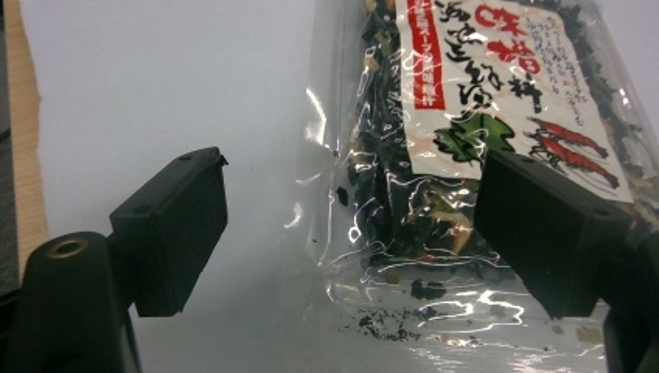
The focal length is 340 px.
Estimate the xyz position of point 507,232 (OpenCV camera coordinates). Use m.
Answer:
(0.048, 0.012, 0.091)

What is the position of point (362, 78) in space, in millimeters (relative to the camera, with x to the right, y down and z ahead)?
(15, -49, 152)

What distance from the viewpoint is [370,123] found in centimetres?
14.0

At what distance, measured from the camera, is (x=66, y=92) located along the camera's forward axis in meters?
0.143

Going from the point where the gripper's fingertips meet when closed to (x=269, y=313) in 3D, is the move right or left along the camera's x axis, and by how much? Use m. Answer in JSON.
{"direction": "left", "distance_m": 0.026}

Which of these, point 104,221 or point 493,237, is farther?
point 104,221

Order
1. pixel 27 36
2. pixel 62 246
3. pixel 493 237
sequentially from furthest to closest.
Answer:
pixel 27 36, pixel 493 237, pixel 62 246

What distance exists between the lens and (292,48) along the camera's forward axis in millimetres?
172

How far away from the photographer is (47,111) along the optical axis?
13.8 centimetres

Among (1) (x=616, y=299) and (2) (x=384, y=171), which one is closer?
(1) (x=616, y=299)

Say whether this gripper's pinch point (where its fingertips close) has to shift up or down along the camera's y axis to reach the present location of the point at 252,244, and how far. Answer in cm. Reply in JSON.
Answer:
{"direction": "down", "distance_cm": 2.7}

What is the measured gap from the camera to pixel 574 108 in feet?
0.519

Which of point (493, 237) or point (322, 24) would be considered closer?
point (493, 237)

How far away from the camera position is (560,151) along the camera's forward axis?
142 millimetres

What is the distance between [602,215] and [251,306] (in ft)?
0.342

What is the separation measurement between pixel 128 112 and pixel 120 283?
0.349 ft

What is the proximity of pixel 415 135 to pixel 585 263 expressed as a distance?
0.078 meters

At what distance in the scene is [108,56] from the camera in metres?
0.154

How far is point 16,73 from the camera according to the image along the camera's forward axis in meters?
0.145

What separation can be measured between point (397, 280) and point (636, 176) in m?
0.130

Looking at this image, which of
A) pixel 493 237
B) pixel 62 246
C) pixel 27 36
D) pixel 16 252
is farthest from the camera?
pixel 27 36

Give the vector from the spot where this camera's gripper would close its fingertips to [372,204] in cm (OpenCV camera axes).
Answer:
(1.1, 1.1, 1.7)

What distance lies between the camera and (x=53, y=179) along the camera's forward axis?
127 millimetres

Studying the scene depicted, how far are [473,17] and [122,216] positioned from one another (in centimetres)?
18.4

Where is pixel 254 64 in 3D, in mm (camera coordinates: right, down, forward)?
(-37, -60, 165)

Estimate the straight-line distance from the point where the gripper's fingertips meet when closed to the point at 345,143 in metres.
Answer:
0.033

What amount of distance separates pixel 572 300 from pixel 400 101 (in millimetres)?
97
